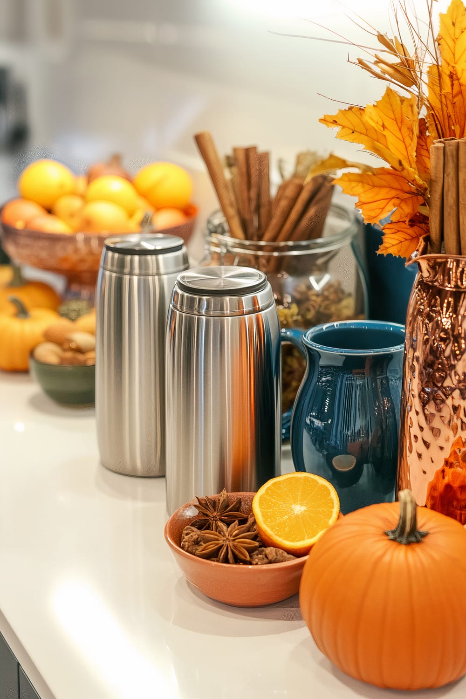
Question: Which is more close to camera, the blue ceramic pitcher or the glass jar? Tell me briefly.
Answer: That's the blue ceramic pitcher.

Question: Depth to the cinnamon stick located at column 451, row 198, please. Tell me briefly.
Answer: Its depth is about 75.6 cm.

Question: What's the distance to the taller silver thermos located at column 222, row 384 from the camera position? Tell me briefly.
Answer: Approximately 85.2 cm.

